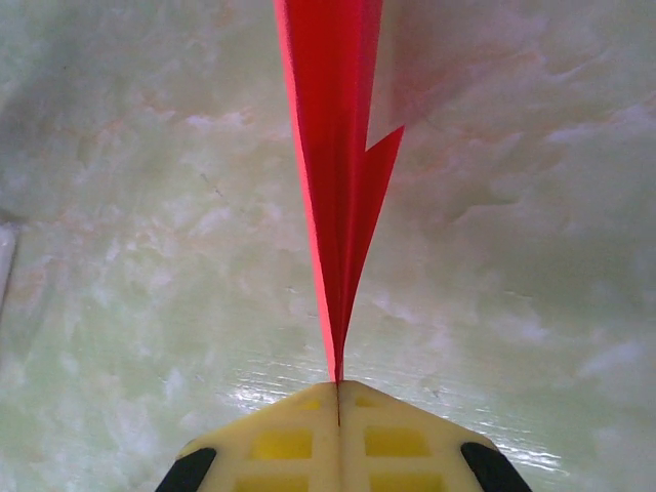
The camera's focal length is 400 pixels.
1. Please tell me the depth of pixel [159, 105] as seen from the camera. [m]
around 0.224 m
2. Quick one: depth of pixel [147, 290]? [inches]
around 8.9 in
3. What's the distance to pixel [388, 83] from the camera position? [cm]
around 18.2 cm
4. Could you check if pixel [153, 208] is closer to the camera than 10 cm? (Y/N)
N
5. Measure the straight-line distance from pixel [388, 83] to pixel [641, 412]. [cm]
around 16.8 cm
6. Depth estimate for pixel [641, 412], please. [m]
around 0.150 m
